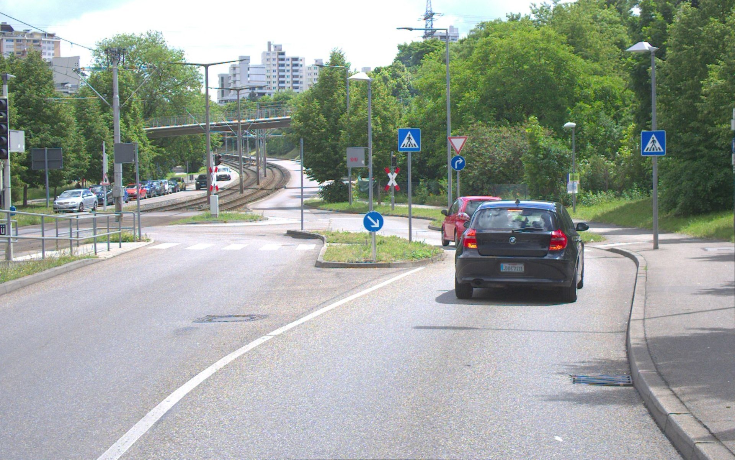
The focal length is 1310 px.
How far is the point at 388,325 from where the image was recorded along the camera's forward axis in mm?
15175

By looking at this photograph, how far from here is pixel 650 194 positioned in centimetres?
6041

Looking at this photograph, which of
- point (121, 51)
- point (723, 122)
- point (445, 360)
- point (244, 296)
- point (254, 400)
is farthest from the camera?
point (121, 51)

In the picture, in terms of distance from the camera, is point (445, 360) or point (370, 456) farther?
point (445, 360)

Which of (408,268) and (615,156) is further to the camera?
(615,156)

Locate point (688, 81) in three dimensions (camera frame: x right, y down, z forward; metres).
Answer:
(10.98, -4.86, 44.54)

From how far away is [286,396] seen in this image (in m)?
10.1

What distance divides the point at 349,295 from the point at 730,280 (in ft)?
20.2

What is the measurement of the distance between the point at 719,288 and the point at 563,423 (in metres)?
11.0

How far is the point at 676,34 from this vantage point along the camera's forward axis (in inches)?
1973

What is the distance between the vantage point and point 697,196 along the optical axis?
143 ft

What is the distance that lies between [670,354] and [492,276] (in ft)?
19.8

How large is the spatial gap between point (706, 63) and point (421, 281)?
24.5 metres

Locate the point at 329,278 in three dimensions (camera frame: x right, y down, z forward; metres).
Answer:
(-0.62, 0.93, 23.01)

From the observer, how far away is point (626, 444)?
8247 millimetres

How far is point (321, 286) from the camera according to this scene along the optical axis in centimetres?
2106

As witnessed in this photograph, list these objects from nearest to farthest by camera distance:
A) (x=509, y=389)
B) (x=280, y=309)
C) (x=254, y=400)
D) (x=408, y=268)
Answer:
(x=254, y=400) → (x=509, y=389) → (x=280, y=309) → (x=408, y=268)

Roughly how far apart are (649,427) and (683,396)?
66 cm

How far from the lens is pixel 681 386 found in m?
9.88

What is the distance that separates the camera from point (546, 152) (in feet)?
204

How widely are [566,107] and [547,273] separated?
61174mm

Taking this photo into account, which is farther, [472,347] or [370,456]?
[472,347]

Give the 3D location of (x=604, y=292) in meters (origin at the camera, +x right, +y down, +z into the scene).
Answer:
(3.74, 1.04, 20.55)
